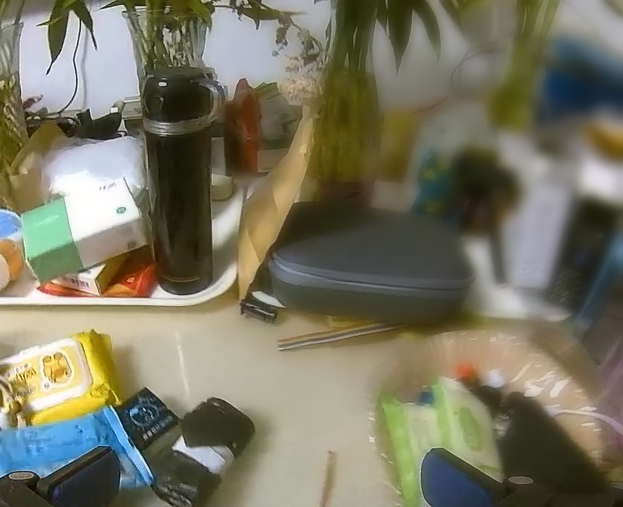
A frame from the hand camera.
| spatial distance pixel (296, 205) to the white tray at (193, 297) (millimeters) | 155 |
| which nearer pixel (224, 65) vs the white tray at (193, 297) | white tray at (193, 297) |
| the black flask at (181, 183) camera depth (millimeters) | 434 |
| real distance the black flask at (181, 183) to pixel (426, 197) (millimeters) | 330 |
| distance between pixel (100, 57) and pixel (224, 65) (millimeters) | 324 |
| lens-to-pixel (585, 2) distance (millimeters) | 838 |
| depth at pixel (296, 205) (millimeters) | 532 |
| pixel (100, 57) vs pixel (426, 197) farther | pixel (100, 57) |
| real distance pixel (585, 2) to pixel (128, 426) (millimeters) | 1207 |
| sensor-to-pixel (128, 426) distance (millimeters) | 328 |
